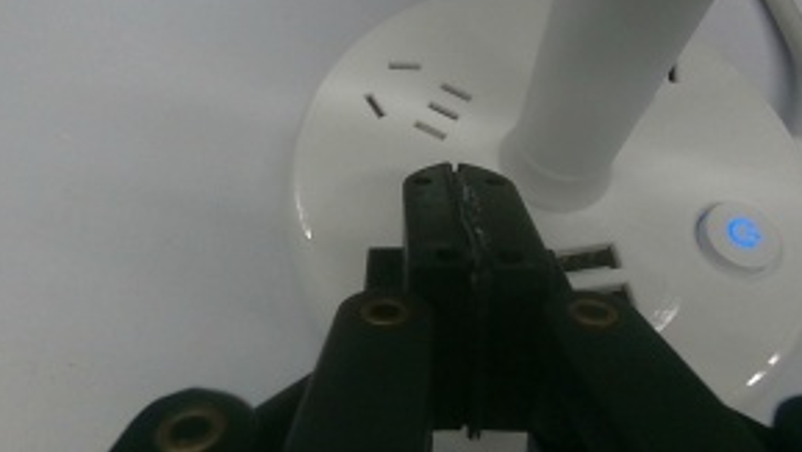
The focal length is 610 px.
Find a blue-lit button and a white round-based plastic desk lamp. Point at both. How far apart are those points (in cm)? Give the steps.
Blue-lit button: pixel (739, 239), depth ≈ 12.3 cm
White round-based plastic desk lamp: pixel (542, 84), depth ≈ 11.0 cm
Gap across the image ≈ 5.3 cm
Depth gap = 12.3 - 11.0 = 1.3 cm
Straight-line distance = √(gap across the image² + depth gap²) = √(5.3² + 1.3²) = 5.5 cm
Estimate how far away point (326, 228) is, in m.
0.126
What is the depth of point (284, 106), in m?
0.177
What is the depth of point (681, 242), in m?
0.124
